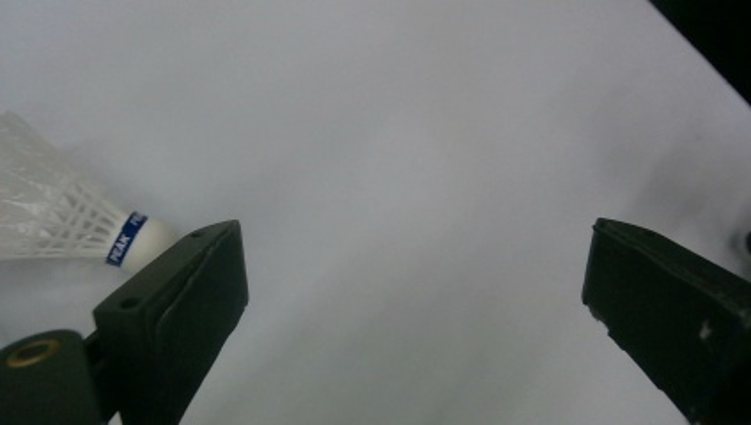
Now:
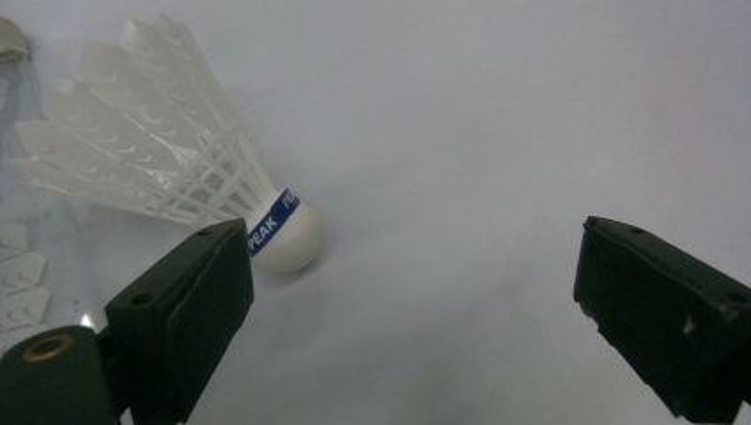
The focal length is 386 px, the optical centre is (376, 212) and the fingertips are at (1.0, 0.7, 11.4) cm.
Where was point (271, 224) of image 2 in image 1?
[125, 239]
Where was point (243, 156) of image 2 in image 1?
[90, 197]
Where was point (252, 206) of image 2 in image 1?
[107, 229]
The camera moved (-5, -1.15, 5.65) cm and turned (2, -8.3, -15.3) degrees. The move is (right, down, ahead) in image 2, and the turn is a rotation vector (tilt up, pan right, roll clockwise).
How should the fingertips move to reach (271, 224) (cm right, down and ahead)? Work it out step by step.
In image 1: (125, 239)
Lens distortion: small
Without the rotation = (125, 239) rotated by (-2, 8.3, 15.3) degrees = (198, 195)
Disparity in x = 198 - 271 = -73 px
Pixels from centre = 198 - 376 = -178 px
Depth = (focal length · move right - pixels from centre · move ahead) / disparity = (386 · (-5) - (-178) · 5.65) / (-73) = (-1930 - (-1005.7)) / (-73) = -924.3 / (-73) = 12.7 cm
Right of the camera = (x - centre x) · depth / focal length = (271 - 376) · 12.7 / 386 = -3.5 cm
Down from the camera = (y - centre y) · depth / focal length = (224 - 212) · 12.7 / 386 = 0.4 cm
From the fingertips = (right, down, depth) - fingertips = (-3.5, 0.4, 12.7) - (1.0, 0.7, 11.4) = (-4.5, -0.3, 1.3) cm
Between the fingers? maybe
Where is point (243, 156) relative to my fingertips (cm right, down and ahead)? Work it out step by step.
In image 1: (90, 197)
Lens distortion: small
Without the rotation = (90, 197) rotated by (-2, 8.3, 15.3) degrees = (180, 150)
Disparity in x = 180 - 243 = -63 px
Pixels from centre = 180 - 376 = -196 px
Depth = (focal length · move right - pixels from centre · move ahead) / disparity = (386 · (-5) - (-196) · 5.65) / (-63) = (-1930 - (-1107.4)) / (-63) = -822.6 / (-63) = 13.1 cm
Right of the camera = (x - centre x) · depth / focal length = (243 - 376) · 13.1 / 386 = -4.5 cm
Down from the camera = (y - centre y) · depth / focal length = (156 - 212) · 13.1 / 386 = -1.9 cm
From the fingertips = (right, down, depth) - fingertips = (-4.5, -1.9, 13.1) - (1.0, 0.7, 11.4) = (-5.5, -2.6, 1.7) cm
Between the fingers? no
